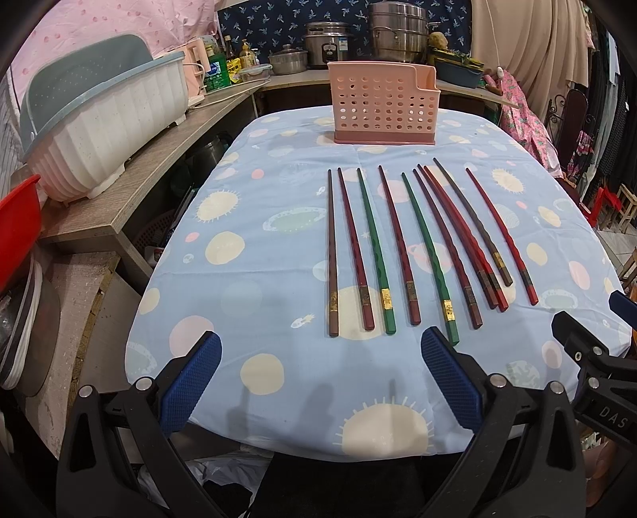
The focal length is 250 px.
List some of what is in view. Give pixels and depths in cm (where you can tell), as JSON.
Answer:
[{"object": "white dish rack", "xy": [104, 120]}, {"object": "pink perforated caddy", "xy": [384, 108], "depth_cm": 33.2}]

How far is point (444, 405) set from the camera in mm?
138

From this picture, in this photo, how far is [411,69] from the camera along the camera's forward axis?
10.72 inches

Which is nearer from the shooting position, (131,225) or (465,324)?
(465,324)

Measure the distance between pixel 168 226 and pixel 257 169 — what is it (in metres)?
0.46

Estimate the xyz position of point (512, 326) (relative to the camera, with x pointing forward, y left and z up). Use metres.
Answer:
(0.164, -0.175, -0.062)

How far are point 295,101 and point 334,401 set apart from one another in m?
1.04

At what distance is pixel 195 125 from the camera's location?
0.41 m

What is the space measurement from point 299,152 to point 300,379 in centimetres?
34.8

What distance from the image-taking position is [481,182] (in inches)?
11.69

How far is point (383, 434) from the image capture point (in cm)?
13.3

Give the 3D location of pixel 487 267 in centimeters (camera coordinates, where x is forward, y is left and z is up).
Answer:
(20.3, -16.7, -0.9)

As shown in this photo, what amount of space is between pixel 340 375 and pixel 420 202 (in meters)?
0.22

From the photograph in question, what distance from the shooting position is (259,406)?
0.504ft

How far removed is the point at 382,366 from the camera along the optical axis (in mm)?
166

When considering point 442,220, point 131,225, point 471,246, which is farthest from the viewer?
point 131,225

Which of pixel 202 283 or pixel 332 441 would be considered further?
pixel 202 283

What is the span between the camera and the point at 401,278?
21.4cm
